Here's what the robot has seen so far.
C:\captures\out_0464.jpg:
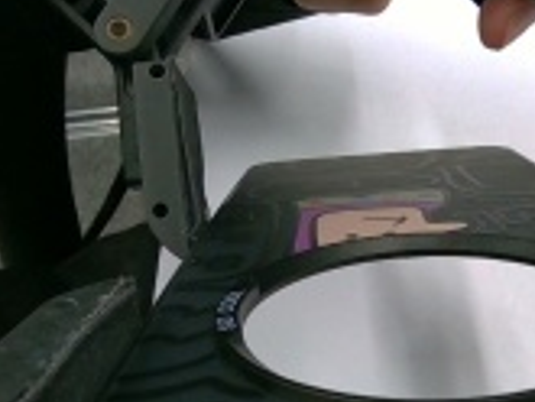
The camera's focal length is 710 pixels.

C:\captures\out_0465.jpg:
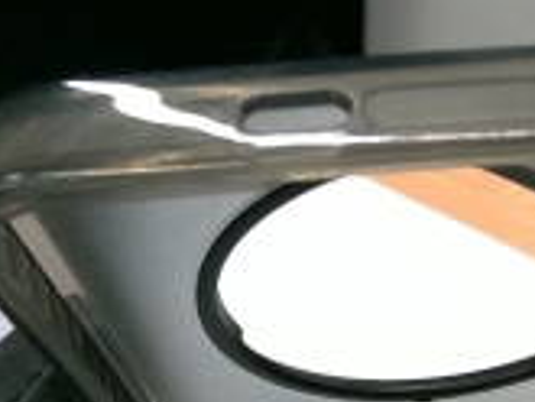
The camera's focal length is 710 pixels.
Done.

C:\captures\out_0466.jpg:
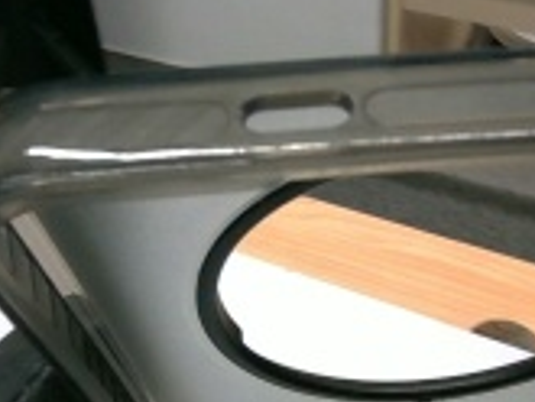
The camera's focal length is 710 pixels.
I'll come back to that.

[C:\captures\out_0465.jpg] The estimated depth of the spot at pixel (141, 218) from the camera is 5.7 cm.
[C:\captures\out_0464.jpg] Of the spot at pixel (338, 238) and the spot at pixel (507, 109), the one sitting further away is the spot at pixel (507, 109).
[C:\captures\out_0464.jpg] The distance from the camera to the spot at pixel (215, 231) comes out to 14.6 cm.
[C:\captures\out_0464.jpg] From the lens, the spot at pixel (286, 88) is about 34.2 cm away.
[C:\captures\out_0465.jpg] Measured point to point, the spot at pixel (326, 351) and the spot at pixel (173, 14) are 110.3 cm apart.
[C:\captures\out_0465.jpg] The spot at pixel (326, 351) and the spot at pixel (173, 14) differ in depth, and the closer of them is the spot at pixel (326, 351).
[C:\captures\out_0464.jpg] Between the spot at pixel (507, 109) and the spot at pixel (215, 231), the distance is 20.7 cm.
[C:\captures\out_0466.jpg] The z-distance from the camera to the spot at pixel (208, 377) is 7.5 cm.
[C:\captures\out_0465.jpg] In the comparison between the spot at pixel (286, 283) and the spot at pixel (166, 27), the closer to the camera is the spot at pixel (286, 283).
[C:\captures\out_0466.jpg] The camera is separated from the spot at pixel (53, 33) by 165.1 cm.
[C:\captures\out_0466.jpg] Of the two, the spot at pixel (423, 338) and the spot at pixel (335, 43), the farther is the spot at pixel (335, 43).
